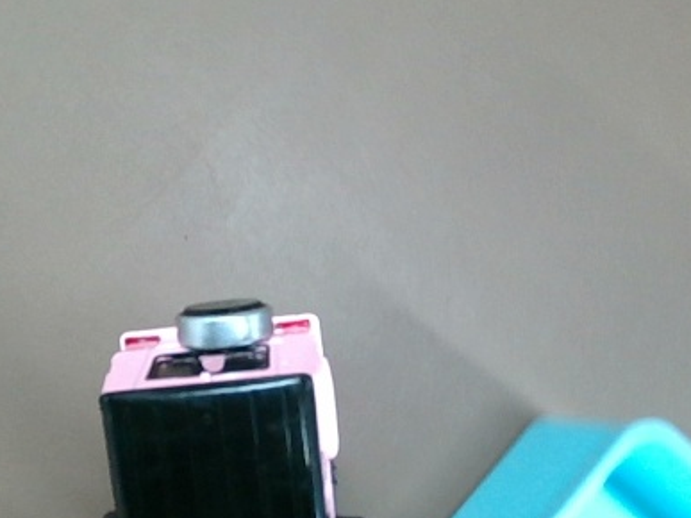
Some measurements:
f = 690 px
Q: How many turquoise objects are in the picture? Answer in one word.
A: One
Q: What is the distance between the camera and the spot at (222, 499) (m)?
A: 0.132
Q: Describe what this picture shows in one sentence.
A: A pink and black device with a round silver and black part on top sits at the lower left, with part of a bright blue hollow object at the lower right, against a plain grey surface.
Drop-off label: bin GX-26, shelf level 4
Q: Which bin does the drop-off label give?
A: Bin GX-26
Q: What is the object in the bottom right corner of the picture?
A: It is a bright blue object with a rounded rim and a hollow inside, like a bin or tray.
